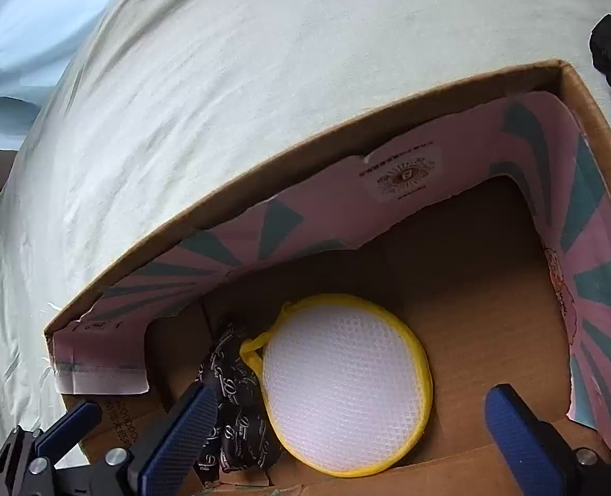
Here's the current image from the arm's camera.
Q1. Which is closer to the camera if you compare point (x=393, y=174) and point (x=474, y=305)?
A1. point (x=393, y=174)

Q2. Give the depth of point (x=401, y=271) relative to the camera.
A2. 15.4 cm

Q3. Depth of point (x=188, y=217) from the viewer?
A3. 10.1 cm

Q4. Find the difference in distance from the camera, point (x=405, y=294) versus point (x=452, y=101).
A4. 7.9 cm

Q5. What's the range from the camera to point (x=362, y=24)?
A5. 17.7 cm

